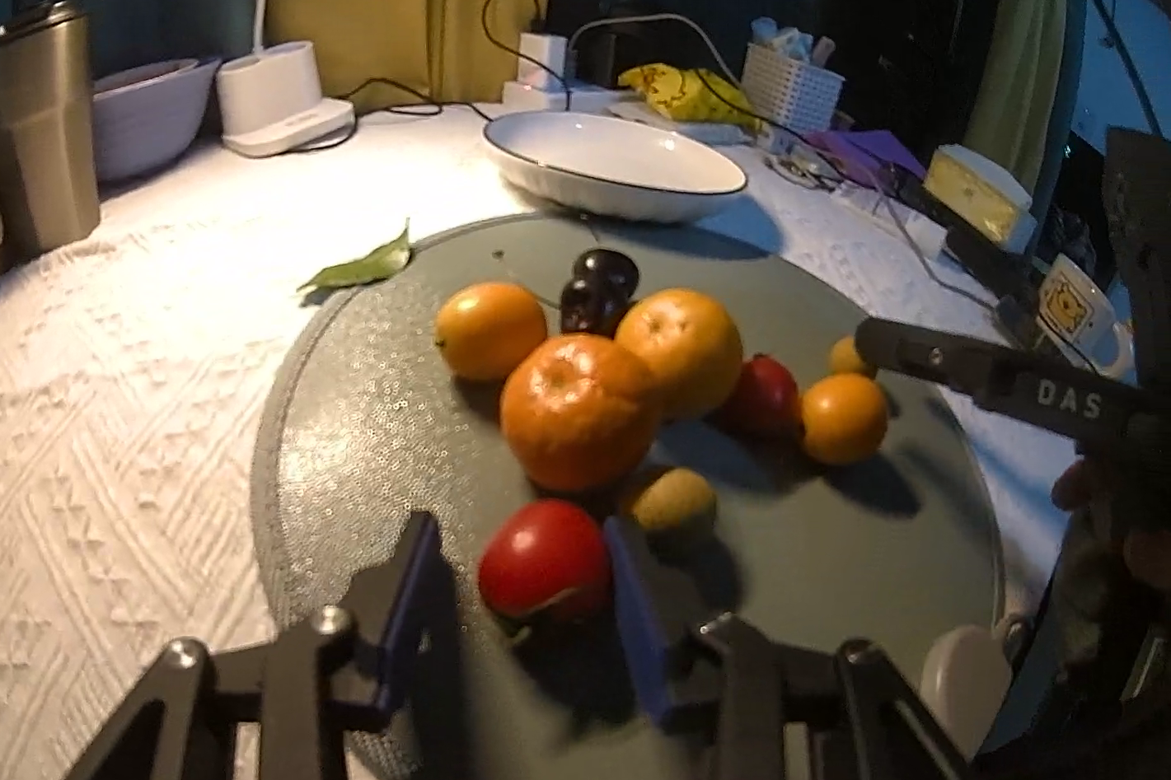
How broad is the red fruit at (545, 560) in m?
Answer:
0.029
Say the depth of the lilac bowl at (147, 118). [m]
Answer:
0.248
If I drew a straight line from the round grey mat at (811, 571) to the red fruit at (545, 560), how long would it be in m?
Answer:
0.095
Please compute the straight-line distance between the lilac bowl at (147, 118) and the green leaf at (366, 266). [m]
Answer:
0.248
